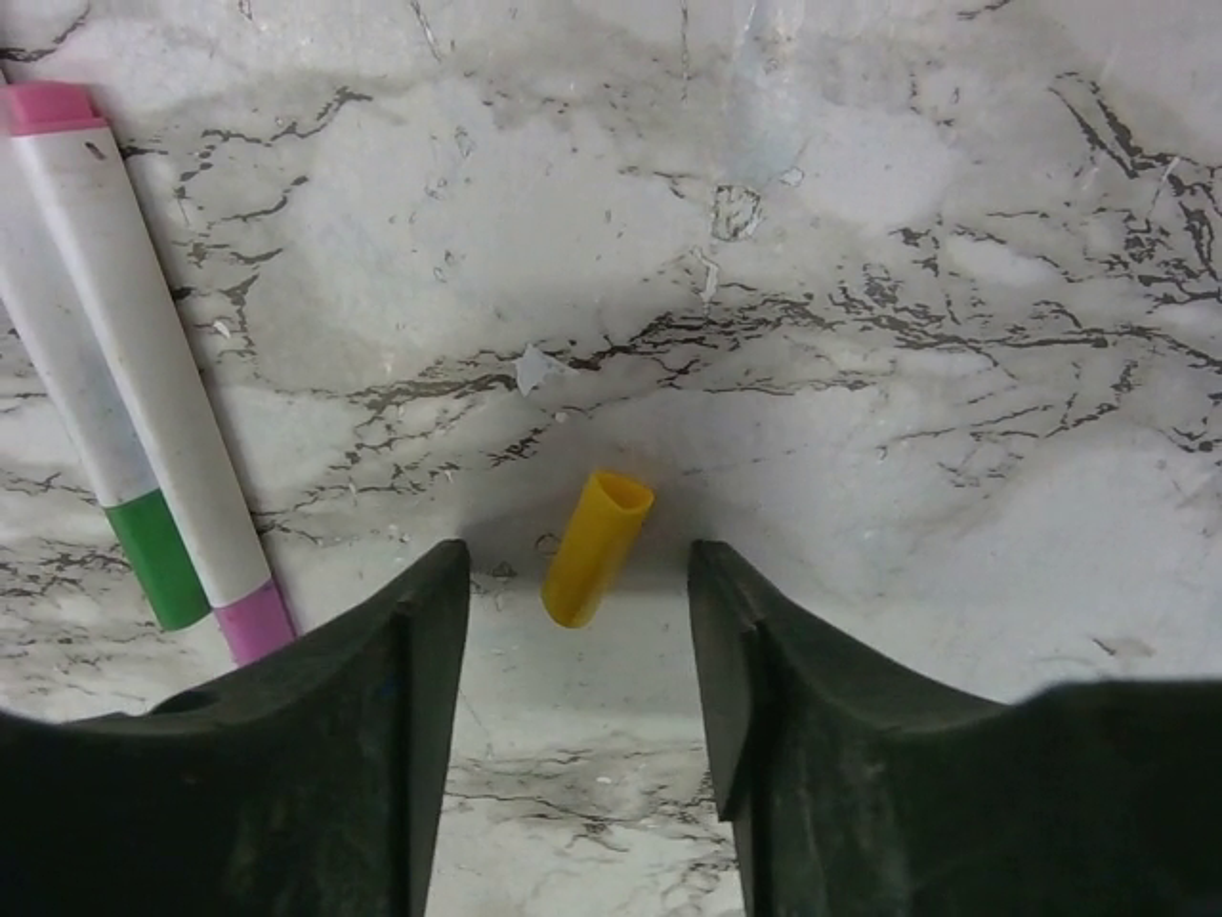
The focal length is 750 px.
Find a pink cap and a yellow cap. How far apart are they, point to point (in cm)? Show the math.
Pink cap: pixel (256, 625), depth ≈ 15.3 cm
Yellow cap: pixel (613, 507), depth ≈ 13.7 cm
Offset in the image plane ≈ 7.7 cm
Depth offset = 15.3 − 13.7 = 1.6 cm
Total distance = √(offset in the image plane² + depth offset²) = √(7.7² + 1.6²) = 7.9 cm
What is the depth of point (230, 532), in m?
0.146
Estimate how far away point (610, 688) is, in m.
0.169
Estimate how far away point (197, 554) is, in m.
0.143
